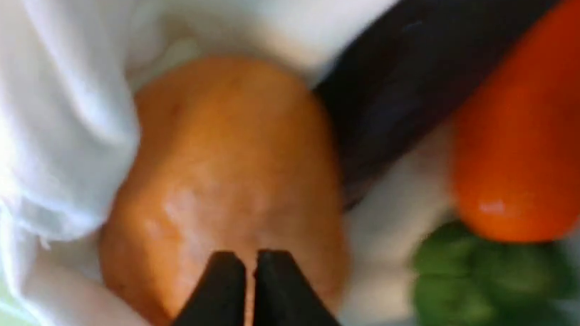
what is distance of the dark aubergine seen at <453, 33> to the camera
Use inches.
6.4 inches
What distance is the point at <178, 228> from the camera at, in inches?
6.6 inches
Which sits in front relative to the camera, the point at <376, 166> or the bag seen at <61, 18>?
the bag seen at <61, 18>
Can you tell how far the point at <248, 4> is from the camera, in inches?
7.3 inches
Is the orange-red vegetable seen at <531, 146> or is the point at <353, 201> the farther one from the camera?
the point at <353, 201>
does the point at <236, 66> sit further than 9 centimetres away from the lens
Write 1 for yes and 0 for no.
1
